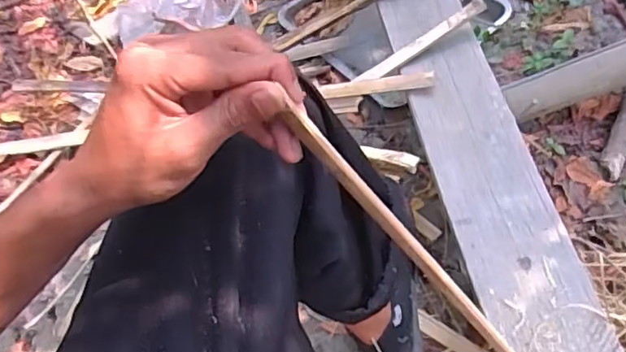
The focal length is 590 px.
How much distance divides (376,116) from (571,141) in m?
0.317

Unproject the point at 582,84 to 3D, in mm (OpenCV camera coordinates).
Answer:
(396, -135, 846)

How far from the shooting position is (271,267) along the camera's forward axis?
37.2 centimetres

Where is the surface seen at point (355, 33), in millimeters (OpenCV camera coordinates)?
(88, -286, 1175)

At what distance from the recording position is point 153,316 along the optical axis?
1.202ft

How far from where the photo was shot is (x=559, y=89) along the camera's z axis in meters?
0.864

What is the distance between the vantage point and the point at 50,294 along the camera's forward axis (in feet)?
3.048

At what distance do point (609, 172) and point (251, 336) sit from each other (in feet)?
2.215

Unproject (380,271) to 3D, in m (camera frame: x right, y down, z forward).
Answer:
(0.065, 0.090, 0.563)

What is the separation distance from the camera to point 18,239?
12.52 inches

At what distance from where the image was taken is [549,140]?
35.74 inches

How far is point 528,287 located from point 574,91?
15.51 inches

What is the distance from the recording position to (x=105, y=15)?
4.630 feet

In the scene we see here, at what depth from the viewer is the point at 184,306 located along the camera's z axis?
36.2 centimetres

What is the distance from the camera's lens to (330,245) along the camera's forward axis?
0.445m

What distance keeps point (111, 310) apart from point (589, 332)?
431 mm

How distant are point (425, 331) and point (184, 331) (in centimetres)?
46.2

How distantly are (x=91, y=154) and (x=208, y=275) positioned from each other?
11.3cm
